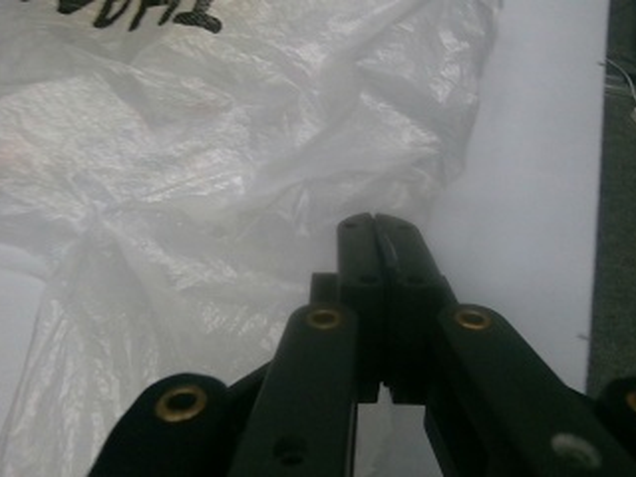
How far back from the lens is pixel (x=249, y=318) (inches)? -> The depth is 5.1 in.
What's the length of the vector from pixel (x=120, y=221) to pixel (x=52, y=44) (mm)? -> I get 108 mm.
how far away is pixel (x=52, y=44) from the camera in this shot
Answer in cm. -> I'd estimate 19.7 cm.
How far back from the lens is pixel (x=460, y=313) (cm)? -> 7.4 cm or so.
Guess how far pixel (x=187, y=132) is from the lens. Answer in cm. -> It's roughly 17.0 cm from the lens.
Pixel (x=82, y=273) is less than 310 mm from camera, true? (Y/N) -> Y
